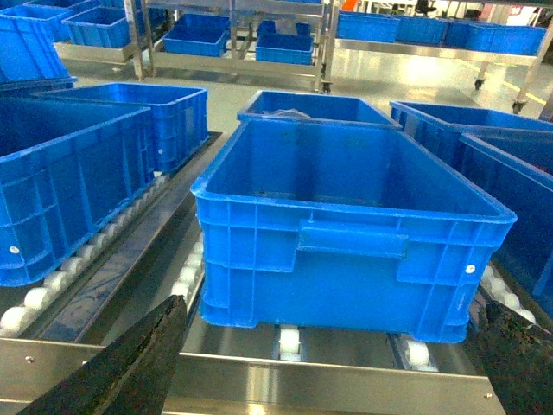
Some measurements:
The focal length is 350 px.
> what depth is the spot at pixel [313, 231] at
Round it.
30 centimetres.
> Is the camera more than 20 centimetres away from the spot at pixel [421, 268]?
Yes.
> For the spot at pixel [144, 258] and the spot at pixel [290, 341], which is farther from the camera?
The spot at pixel [144, 258].
